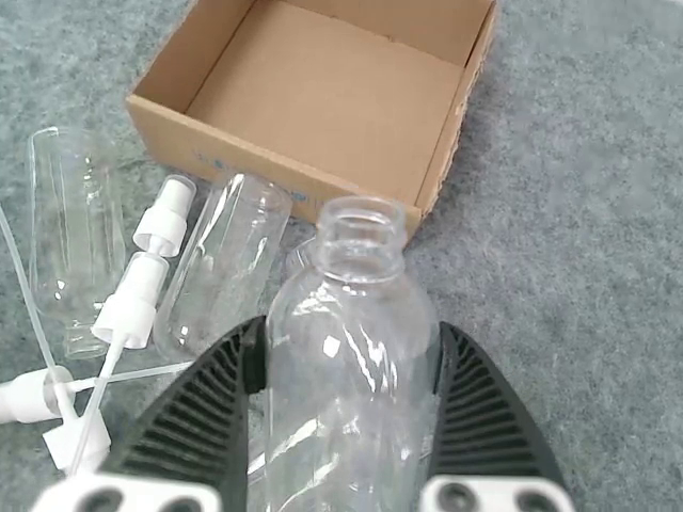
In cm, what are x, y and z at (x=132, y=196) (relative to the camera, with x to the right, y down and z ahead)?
(-12.7, -3.5, 27.9)

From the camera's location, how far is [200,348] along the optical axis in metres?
0.248

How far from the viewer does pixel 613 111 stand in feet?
1.107

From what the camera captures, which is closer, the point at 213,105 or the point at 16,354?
the point at 16,354

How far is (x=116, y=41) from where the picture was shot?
1.068ft

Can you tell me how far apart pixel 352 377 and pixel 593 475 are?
0.590 feet

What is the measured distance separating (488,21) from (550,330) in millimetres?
189

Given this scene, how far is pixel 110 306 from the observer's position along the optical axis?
0.742 ft

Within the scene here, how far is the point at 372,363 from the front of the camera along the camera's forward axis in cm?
13.2

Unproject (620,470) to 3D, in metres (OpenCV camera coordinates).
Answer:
(0.136, 0.108, 0.243)

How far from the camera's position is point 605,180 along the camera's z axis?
31.3cm

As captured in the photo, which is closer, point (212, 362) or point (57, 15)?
point (212, 362)

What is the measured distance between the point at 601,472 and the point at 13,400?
282 millimetres

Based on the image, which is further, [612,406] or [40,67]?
[40,67]

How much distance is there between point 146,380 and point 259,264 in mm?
82

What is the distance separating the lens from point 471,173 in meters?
0.306

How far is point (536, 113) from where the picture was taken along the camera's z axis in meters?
0.330
